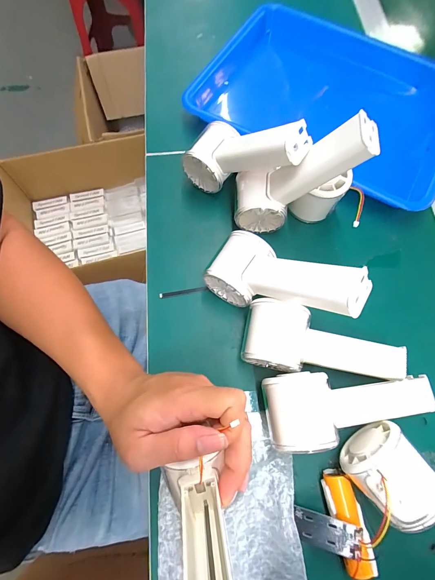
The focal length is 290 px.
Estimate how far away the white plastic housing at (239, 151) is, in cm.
31.1
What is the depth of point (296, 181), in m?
0.26
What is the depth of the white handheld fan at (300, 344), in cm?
28.3
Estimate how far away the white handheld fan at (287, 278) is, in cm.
26.7
